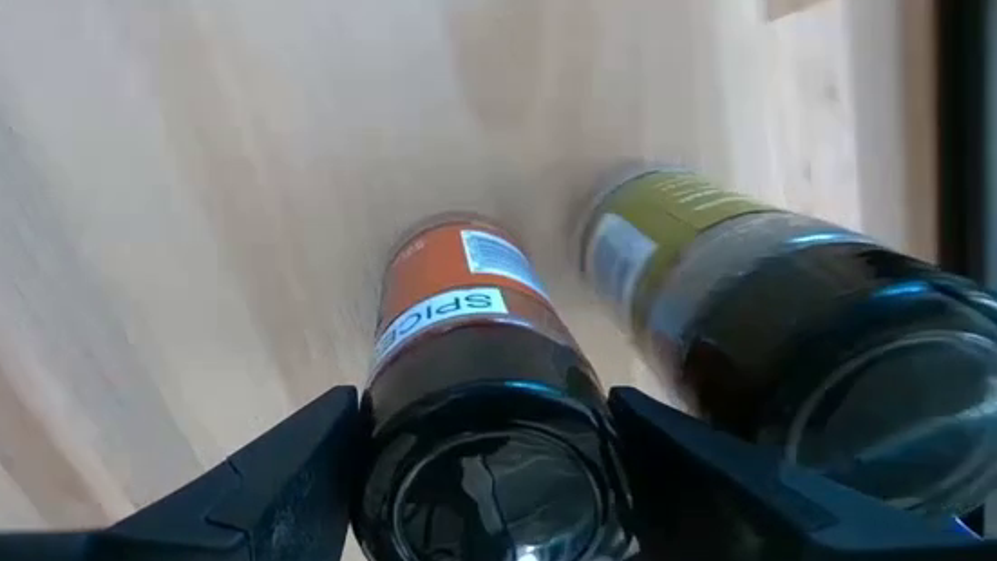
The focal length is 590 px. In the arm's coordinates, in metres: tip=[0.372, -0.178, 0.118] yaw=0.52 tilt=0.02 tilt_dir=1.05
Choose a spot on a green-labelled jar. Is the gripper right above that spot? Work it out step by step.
Green-labelled jar: at (782, 326)
Where the gripper would land: (487, 409)
Gap right in the image ≈ 0.042 m
Gap up in the image ≈ 0.022 m
Image right, in the arm's axes = (cos(yaw), sin(yaw)) = (cos(0.52), sin(0.52)) = (0.868, 0.497)
Image up, in the arm's axes = (-sin(yaw), cos(yaw)) = (-0.497, 0.868)
Move = gap right × image right + gap up × image up = 0.042 × (0.868, 0.497) + 0.022 × (-0.497, 0.868) = (0.026, 0.040) m
New position = tip + move = (0.372, -0.178) + (0.026, 0.040) = (0.398, -0.138) m
Distance to move = √(0.026² + 0.040²) = 0.048 m
Lined up (within 0.02 m)? 0.048 ≥ 0.02, so no
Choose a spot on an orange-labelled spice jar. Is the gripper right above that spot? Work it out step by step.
Orange-labelled spice jar: at (471, 417)
Where the gripper would land: (487, 409)
Gap right in the image ≈ -0.006 m
Gap up in the image ≈ 0.012 m
Image right, in the arm's axes = (cos(yaw), sin(yaw)) = (cos(0.52), sin(0.52)) = (0.868, 0.497)
Image up, in the arm's axes = (-sin(yaw), cos(yaw)) = (-0.497, 0.868)
Move = gap right × image right + gap up × image up = -0.006 × (0.868, 0.497) + 0.012 × (-0.497, 0.868) = (-0.011, 0.007) m
New position = tip + move = (0.372, -0.178) + (-0.011, 0.007) = (0.361, -0.171) m
Distance to move = √((-0.011)² + 0.007²) = 0.013 m
Lined up (within 0.02 m)? 0.013 < 0.02, so yes
